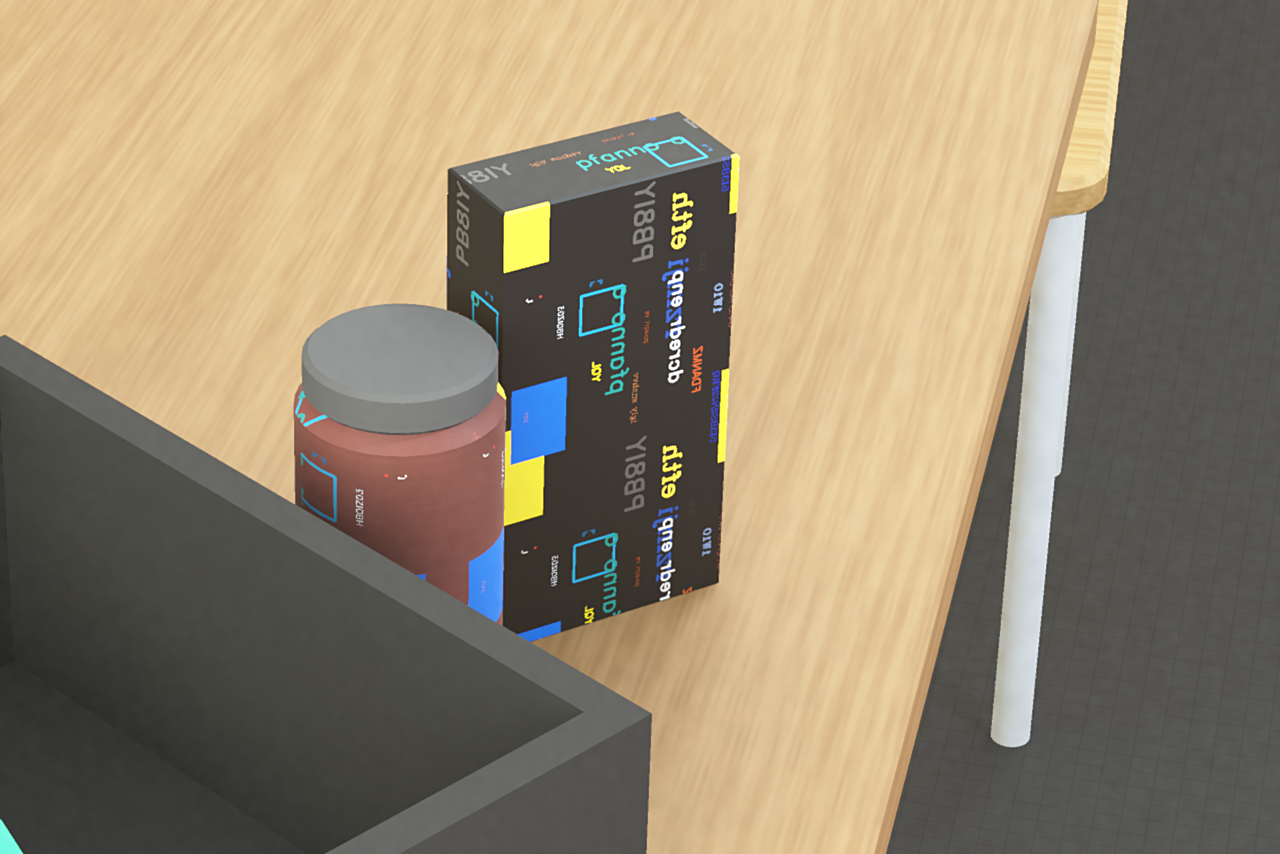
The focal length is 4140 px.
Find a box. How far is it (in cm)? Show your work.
Location: (604, 360)
Opposite edges: (589, 622), (593, 132)
Size in the image = √((593 - 589)² + (622 - 132)²) = 490 px
Real size ≈ 17.6 cm
Depth = focal length × real size / size in the image = 4140 × 17.6 / 490 = 148.7 cm
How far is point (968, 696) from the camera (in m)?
3.05
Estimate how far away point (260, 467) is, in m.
1.53
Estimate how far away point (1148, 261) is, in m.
3.64
